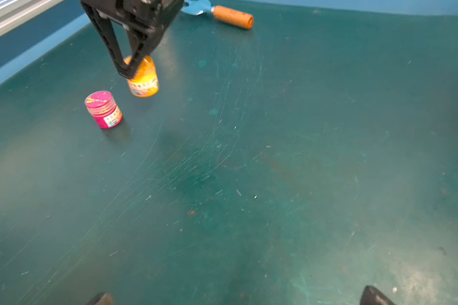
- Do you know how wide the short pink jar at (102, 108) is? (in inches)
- About 1.3 in.
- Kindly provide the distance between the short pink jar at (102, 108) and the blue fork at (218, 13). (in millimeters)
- 278 mm or so.
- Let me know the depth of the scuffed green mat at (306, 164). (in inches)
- Roughly 10.5 in.
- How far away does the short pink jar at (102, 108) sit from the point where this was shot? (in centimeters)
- 30.1 cm from the camera.
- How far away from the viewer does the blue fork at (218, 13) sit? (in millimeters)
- The camera is 454 mm from the blue fork at (218, 13).
